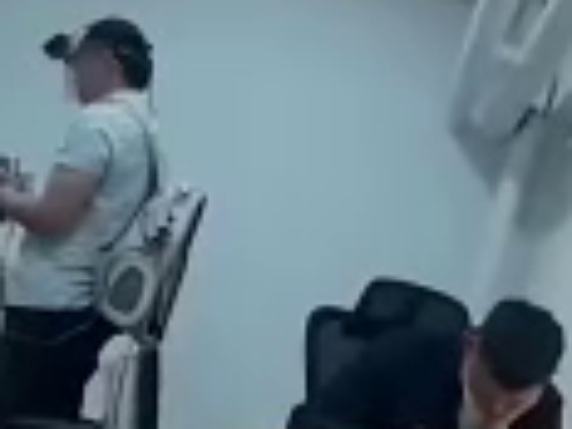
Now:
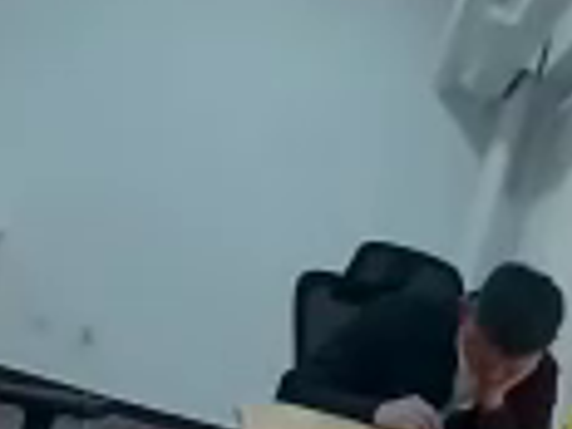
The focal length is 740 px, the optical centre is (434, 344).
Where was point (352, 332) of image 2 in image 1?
[359, 366]
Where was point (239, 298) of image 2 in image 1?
[256, 338]
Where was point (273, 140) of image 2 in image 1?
[288, 178]
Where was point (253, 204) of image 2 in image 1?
[271, 244]
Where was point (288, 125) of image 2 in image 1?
[303, 163]
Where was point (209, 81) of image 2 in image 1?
[225, 120]
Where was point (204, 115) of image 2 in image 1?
[221, 154]
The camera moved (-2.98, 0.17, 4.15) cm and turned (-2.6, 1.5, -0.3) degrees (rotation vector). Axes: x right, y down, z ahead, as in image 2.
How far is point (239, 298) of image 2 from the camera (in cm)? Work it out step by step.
In image 1: (256, 338)
Lens distortion: small
Without the rotation = (256, 338) rotated by (2.6, -1.5, 0.3) degrees = (235, 303)
Parallax in y = 303 - 298 = 5 px, too small to triangulate
Depth by eye: about 344.7 cm
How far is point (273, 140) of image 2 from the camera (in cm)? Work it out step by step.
In image 1: (288, 178)
Lens distortion: too large to triangulate
Depth by eye: about 340.7 cm
